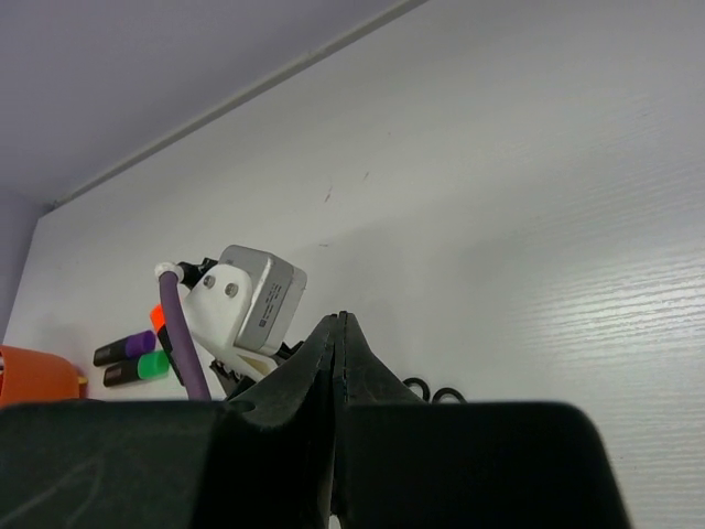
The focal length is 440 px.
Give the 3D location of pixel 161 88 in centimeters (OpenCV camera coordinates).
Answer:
(-27.2, -25.3, 60.9)

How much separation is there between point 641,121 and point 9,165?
2.964 ft

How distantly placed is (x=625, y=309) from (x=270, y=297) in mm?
215

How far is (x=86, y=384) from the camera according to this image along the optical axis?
0.536 metres

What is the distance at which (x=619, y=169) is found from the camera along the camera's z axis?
0.960 ft

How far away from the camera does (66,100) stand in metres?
0.618

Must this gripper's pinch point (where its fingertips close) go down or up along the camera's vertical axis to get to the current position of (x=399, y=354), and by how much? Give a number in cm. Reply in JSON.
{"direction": "down", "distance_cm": 4.6}

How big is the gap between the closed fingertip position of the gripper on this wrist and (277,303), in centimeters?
5.4

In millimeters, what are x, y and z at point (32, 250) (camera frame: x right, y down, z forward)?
(-572, -31, 764)

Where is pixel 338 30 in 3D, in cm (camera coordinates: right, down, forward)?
(-1.9, -29.5, 53.7)

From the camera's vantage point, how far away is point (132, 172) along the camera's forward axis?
0.666m

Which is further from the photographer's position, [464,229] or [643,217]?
[464,229]

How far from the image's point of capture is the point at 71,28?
51.9 centimetres

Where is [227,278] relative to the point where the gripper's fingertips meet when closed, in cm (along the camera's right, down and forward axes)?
(-5.1, -1.5, 4.3)

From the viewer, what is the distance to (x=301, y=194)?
0.448m

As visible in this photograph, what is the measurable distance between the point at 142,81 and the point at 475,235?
1.712 ft

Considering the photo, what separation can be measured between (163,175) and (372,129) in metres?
0.341

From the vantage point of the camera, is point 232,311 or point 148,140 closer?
point 232,311

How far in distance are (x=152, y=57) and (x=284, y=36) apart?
178 millimetres

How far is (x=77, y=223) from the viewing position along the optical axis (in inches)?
27.82

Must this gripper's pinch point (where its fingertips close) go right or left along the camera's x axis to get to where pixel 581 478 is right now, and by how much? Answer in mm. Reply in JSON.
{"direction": "right", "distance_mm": 21}

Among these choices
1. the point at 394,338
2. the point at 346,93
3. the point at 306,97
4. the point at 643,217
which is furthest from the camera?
the point at 306,97

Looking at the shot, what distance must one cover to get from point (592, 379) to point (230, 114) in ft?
1.692

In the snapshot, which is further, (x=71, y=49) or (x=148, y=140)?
(x=148, y=140)

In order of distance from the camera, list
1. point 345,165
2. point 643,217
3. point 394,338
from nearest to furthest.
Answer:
point 643,217
point 394,338
point 345,165

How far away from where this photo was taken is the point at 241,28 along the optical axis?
531 mm

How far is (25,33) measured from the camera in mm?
522
